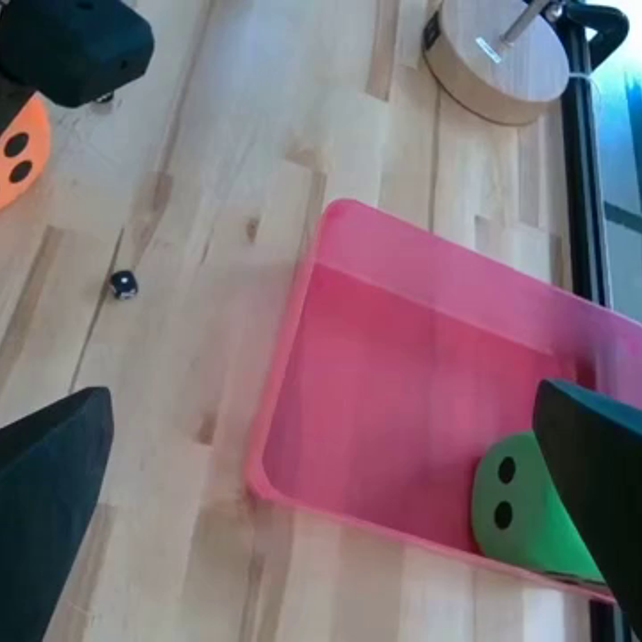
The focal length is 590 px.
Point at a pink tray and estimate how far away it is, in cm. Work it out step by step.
Location: (428, 377)
Edges: (394, 535), (509, 268)
Size in pixels = sqrt((509 - 394)^2 + (535 - 268)^2) = 291 px
Real size: about 18.9 cm
Depth = focal length * real size / size in pixels = 590 * 18.9 / 291 = 38.3 cm
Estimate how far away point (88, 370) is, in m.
0.34
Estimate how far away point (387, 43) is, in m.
0.53
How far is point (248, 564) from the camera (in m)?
0.33
